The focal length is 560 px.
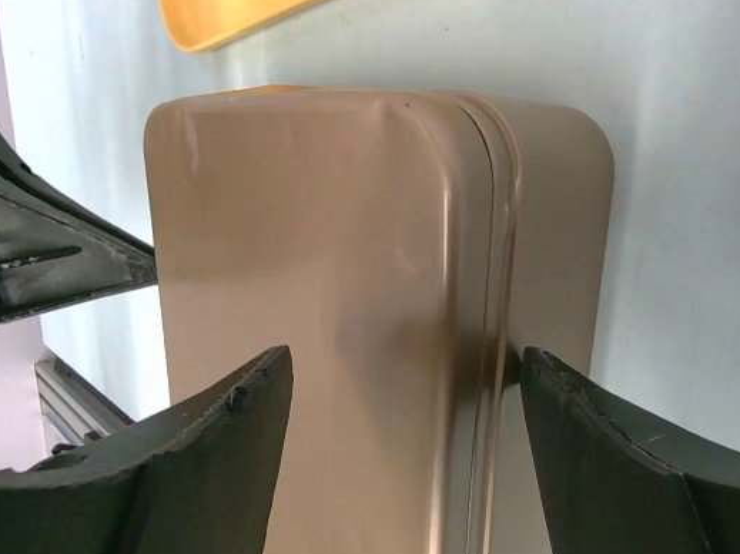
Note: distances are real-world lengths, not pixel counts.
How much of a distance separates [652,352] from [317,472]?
109 millimetres

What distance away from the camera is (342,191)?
14.6cm

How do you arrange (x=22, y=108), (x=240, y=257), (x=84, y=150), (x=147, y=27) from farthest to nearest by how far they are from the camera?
1. (x=22, y=108)
2. (x=84, y=150)
3. (x=147, y=27)
4. (x=240, y=257)

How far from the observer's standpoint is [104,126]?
0.451 meters

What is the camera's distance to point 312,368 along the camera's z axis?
0.554 ft

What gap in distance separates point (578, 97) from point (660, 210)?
4.3 cm

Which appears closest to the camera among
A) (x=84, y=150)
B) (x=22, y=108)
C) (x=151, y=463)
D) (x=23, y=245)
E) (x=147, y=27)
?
(x=151, y=463)

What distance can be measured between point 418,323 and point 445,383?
0.015 meters

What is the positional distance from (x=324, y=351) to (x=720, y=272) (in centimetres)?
11.2

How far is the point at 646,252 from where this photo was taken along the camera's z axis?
0.157m

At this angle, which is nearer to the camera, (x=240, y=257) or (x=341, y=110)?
(x=341, y=110)

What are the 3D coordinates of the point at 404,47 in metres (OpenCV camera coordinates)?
(0.013, -0.088, 0.215)

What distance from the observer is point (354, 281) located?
0.148 metres

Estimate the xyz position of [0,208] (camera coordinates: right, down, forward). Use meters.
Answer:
(-0.160, -0.029, 0.252)

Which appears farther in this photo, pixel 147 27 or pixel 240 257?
pixel 147 27

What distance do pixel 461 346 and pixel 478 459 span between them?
3.0 centimetres

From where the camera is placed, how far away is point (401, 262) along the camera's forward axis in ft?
0.436

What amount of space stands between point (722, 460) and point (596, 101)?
0.399 ft

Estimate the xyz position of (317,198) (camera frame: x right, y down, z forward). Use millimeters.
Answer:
(-14, -21, 155)

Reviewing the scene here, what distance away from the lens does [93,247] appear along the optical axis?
264mm

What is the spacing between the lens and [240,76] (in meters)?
0.302

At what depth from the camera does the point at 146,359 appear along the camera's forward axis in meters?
0.464
